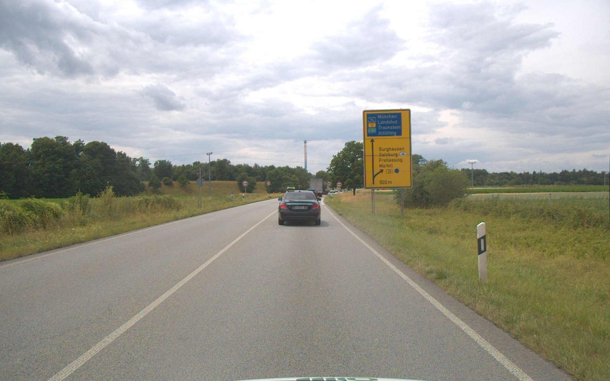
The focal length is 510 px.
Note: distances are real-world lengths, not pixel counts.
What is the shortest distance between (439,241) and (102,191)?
21.1 m

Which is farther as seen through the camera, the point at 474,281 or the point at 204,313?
the point at 474,281

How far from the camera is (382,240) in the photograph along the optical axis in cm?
1497

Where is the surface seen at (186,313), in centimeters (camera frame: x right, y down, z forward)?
(-154, 150, 640)

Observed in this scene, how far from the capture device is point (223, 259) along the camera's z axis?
37.5ft

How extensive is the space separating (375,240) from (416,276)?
652cm

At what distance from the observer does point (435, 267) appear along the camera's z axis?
930cm

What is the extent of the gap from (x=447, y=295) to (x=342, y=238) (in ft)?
29.4

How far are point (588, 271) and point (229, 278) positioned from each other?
7416 mm

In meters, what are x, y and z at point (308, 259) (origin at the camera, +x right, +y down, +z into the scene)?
(-0.03, 1.54, 11.45)

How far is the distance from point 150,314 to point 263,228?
46.5ft

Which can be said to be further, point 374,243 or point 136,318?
point 374,243

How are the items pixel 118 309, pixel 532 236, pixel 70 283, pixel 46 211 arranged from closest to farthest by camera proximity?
1. pixel 118 309
2. pixel 70 283
3. pixel 532 236
4. pixel 46 211

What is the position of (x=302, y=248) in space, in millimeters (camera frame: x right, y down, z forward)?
(-187, 1542, 13586)

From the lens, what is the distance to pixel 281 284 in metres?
8.41

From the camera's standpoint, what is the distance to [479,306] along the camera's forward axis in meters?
6.72

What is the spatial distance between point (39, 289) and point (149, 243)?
22.7ft

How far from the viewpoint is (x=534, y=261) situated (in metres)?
12.2

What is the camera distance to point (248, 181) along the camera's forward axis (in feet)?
219

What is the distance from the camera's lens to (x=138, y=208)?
34.7 m

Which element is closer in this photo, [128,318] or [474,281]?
[128,318]

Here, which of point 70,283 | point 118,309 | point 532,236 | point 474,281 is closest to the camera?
point 118,309

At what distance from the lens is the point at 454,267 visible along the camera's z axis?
31.4ft
